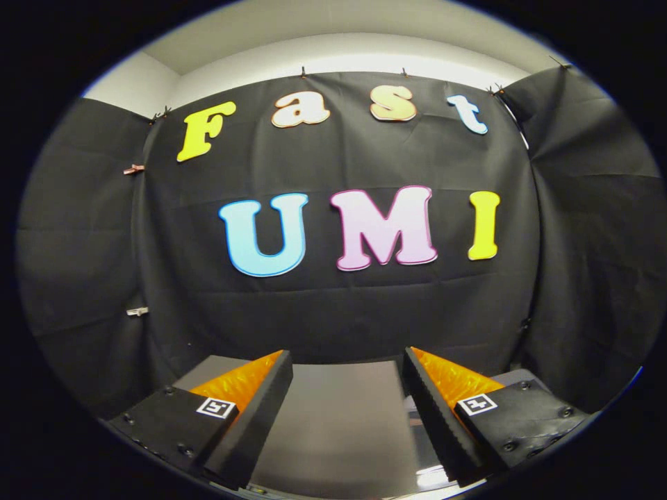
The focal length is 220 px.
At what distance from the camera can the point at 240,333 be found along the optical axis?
2.589 ft

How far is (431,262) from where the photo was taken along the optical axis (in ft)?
2.508

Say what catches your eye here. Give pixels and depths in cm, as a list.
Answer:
- black cloth wall (343,312): 78.9 cm

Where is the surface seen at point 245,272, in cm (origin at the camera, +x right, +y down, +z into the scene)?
(-32.1, 9.3, 76.9)

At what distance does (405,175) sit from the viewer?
0.742 metres

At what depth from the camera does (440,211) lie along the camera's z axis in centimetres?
74.7

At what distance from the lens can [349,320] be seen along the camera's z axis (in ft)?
2.594

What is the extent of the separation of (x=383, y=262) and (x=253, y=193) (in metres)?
0.545

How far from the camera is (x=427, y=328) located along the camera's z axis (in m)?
0.785

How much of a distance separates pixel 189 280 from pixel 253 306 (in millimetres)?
308

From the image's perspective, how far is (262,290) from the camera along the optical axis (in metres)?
0.776

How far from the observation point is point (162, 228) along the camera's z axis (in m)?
0.740

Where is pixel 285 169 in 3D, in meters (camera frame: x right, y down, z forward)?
(-0.178, -0.331, 0.748)

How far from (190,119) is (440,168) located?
116.2cm

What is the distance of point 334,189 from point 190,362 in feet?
3.641
